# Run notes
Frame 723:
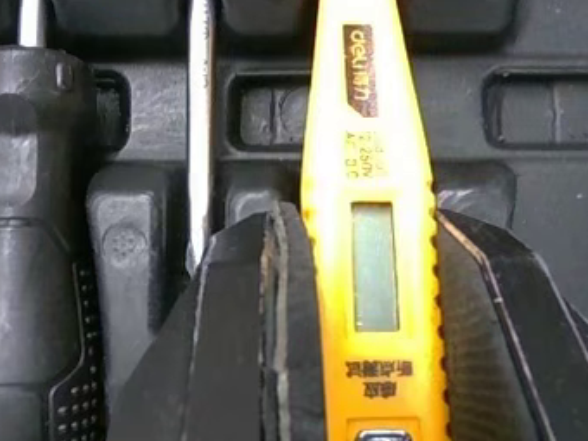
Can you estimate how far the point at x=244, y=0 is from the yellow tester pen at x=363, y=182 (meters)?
0.037 m
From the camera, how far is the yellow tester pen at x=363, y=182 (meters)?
0.092 m
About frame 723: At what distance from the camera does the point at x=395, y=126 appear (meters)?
0.096 m
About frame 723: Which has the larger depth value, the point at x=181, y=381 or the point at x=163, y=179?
the point at x=163, y=179
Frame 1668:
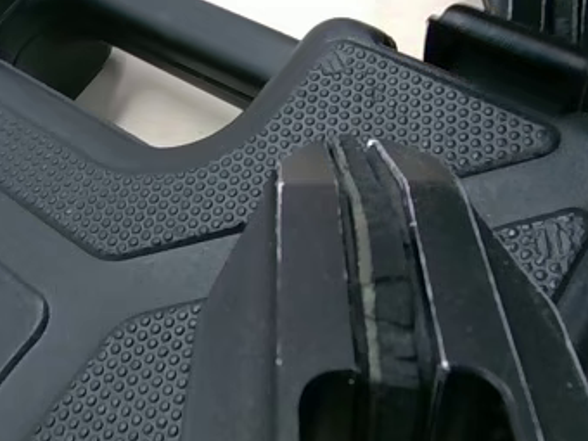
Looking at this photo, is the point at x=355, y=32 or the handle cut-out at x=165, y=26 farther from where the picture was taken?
the handle cut-out at x=165, y=26
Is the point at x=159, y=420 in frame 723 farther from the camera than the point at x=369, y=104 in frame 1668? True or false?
false
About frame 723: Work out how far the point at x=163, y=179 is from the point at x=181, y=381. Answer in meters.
0.050 m
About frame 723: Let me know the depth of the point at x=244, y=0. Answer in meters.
0.107 m
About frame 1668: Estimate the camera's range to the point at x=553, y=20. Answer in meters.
0.113 m
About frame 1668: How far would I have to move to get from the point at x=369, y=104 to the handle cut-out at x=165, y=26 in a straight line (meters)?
0.072 m
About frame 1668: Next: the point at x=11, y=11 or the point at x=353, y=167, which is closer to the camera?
the point at x=353, y=167
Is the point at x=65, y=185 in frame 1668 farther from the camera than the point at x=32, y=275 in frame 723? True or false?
true
